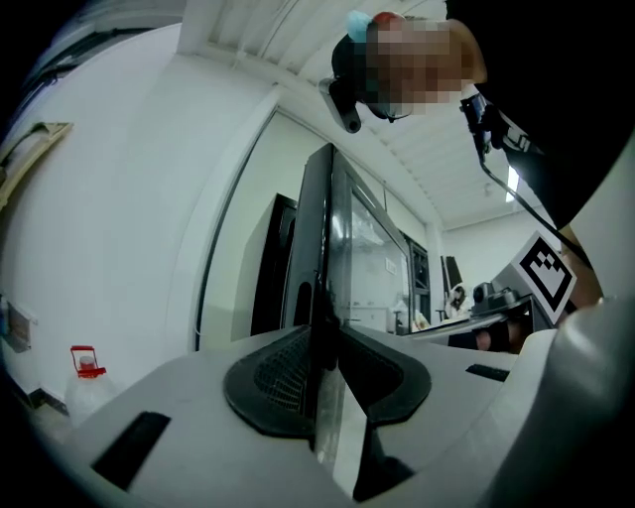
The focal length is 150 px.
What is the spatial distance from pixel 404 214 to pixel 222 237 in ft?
8.64

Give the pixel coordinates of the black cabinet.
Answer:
(273, 284)

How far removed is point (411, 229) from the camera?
2434 millimetres

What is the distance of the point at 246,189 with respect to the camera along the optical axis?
88.0cm

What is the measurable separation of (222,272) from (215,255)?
0.10 metres

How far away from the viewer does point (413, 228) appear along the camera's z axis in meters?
2.51

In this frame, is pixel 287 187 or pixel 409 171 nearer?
pixel 287 187

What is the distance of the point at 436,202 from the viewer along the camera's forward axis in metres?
2.70

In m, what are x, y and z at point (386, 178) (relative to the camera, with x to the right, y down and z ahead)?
(1.011, -1.135, 2.001)

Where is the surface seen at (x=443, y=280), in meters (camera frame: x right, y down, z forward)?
(2.482, 0.541, 2.477)

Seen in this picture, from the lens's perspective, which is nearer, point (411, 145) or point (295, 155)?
point (295, 155)

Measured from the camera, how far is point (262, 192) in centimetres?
94.3

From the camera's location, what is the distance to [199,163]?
1.946 ft

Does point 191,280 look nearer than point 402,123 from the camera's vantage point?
Yes

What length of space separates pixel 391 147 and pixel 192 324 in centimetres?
276.1

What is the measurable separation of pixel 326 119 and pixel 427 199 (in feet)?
8.44

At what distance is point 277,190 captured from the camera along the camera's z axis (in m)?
1.01

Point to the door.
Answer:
(319, 218)

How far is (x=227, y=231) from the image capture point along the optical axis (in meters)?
0.77
